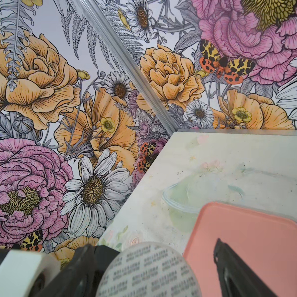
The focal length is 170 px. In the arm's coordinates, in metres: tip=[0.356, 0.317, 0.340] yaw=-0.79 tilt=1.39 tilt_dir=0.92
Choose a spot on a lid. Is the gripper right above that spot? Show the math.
Lid: pixel (148, 270)
Going straight down, the gripper lands at: (157, 250)
Error right in the image ≈ -0.003 m
Error up in the image ≈ -0.009 m
Image right, in the arm's axes = (cos(yaw), sin(yaw)) = (cos(-0.79), sin(-0.79)) = (0.704, -0.710)
Image up, in the arm's axes = (-sin(yaw), cos(yaw)) = (0.710, 0.704)
Move = error right × image right + error up × image up = -0.003 × (0.704, -0.710) + (-0.009) × (0.710, 0.704) = (-0.009, -0.004) m
Target = tip + move = (0.356, 0.317) + (-0.009, -0.004) = (0.347, 0.313) m
Length of the move = √((-0.009)² + (-0.004)²) = 0.010 m
Lined up (within 0.02 m)? 0.010 < 0.02, so yes
